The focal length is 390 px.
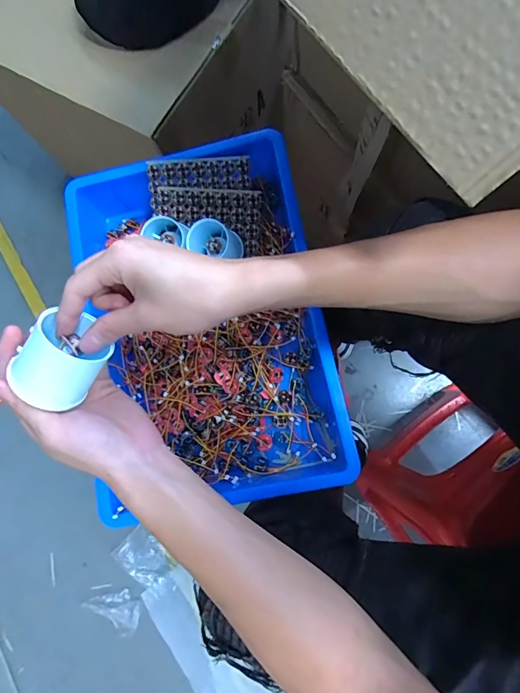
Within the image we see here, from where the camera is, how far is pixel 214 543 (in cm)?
29.1

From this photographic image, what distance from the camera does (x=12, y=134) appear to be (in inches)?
44.72

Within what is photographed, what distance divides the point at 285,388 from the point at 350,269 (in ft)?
0.885

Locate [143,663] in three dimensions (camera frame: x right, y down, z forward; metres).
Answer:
(-0.268, 0.727, 0.901)

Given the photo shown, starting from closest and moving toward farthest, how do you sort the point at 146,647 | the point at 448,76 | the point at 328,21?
the point at 448,76
the point at 328,21
the point at 146,647

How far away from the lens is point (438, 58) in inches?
7.09

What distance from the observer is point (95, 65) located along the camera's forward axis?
0.635 m

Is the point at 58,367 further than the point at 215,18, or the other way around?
the point at 215,18

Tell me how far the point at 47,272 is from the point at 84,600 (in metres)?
0.825

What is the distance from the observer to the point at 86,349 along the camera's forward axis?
0.278 m

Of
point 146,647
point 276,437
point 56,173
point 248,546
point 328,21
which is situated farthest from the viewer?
point 56,173

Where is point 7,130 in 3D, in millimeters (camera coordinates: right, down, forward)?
(-732, -628, 1142)

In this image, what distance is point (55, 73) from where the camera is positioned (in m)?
0.636

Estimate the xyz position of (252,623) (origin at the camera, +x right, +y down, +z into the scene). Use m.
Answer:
(-0.005, 0.193, 0.274)

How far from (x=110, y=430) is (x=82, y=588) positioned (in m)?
0.885

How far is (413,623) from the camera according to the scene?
0.337 meters

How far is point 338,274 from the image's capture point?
26.4 centimetres

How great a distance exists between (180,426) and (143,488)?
204 mm

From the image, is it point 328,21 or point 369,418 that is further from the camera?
point 369,418

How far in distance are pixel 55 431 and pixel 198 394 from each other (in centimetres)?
24.0

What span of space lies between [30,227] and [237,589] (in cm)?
115.3

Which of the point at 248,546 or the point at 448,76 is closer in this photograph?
the point at 448,76

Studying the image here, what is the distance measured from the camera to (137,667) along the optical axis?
2.941 feet
